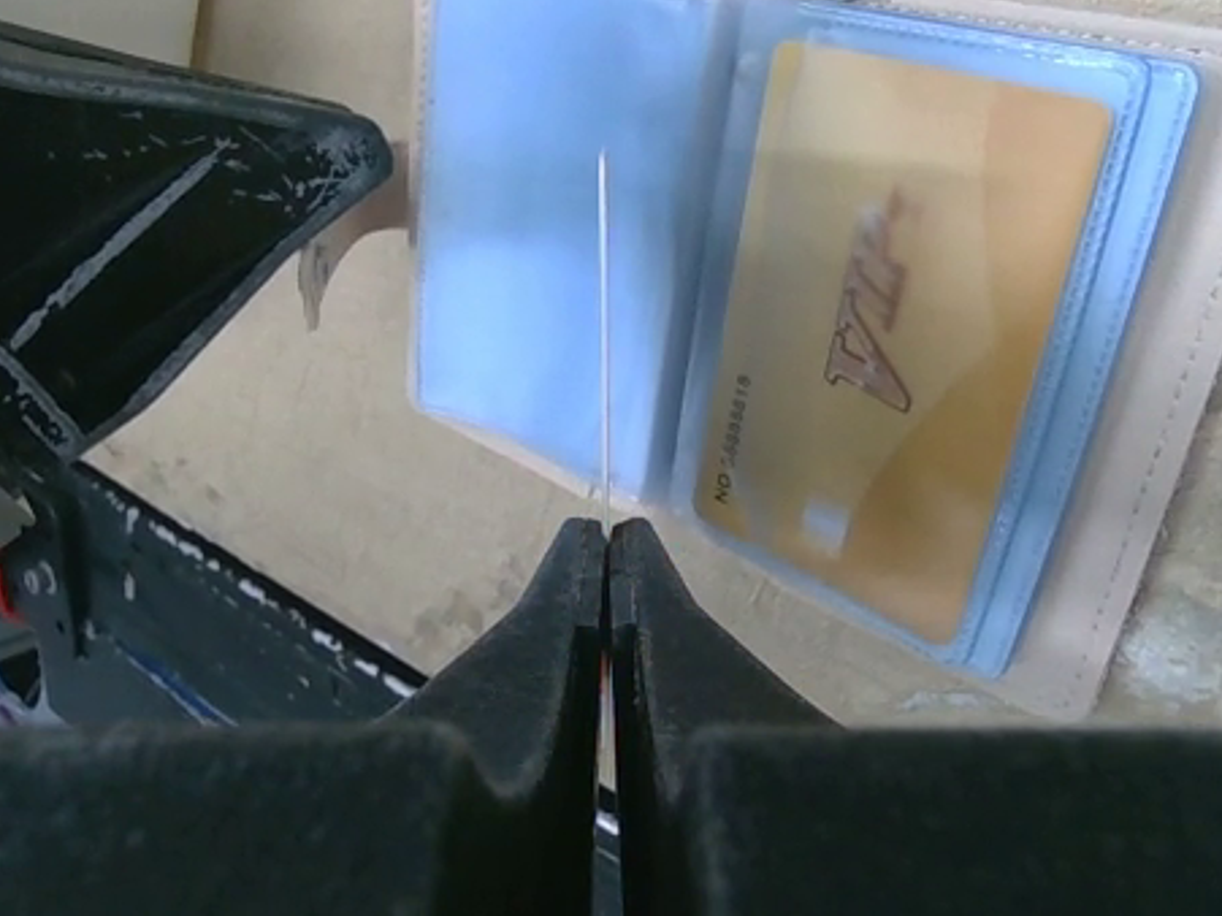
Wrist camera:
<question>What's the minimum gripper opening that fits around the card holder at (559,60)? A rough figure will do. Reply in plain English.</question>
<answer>The physical width of the card holder at (559,60) comes out to 4 inches.</answer>
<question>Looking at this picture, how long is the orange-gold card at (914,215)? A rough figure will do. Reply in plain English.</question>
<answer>The actual length of the orange-gold card at (914,215) is close to 3 inches.</answer>
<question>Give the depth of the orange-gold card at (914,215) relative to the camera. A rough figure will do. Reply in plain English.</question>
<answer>As far as I can tell, the orange-gold card at (914,215) is 6 inches from the camera.</answer>
